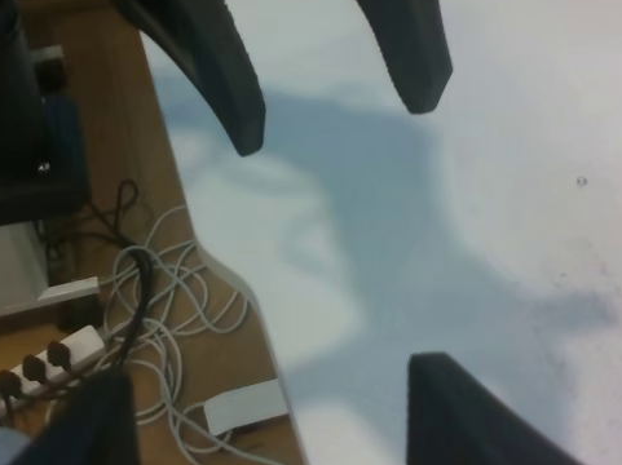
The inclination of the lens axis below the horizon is 48 degrees.
